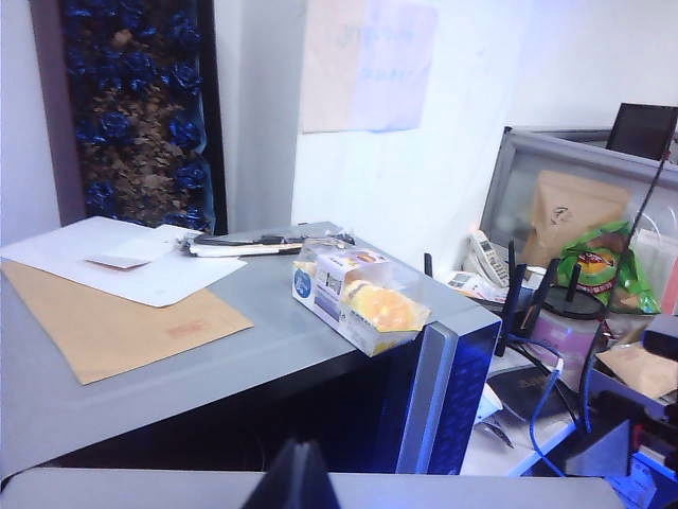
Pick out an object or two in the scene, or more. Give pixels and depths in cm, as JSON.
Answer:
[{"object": "brown envelope", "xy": [118, 323], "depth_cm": 40.8}]

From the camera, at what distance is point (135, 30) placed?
0.672 m

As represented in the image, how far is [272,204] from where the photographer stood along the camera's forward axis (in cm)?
85.6

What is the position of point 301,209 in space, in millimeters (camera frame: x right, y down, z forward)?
(-81, -79, 827)

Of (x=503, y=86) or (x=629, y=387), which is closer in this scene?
(x=629, y=387)

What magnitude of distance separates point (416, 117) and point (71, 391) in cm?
77.2

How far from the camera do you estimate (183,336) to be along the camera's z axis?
15.87 inches

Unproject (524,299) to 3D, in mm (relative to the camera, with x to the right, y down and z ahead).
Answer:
(351, 87, 958)

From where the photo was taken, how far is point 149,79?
0.695 metres

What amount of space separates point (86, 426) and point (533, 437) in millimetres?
631

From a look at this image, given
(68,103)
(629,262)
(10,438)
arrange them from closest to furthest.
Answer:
(10,438) → (68,103) → (629,262)

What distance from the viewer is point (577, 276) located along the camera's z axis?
1023mm

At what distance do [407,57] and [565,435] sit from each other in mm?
687

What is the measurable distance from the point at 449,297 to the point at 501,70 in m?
0.717

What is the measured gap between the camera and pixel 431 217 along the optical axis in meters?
1.087

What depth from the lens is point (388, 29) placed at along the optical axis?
80.4 cm

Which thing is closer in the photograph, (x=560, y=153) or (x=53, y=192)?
(x=53, y=192)

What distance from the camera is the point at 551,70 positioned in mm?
1391
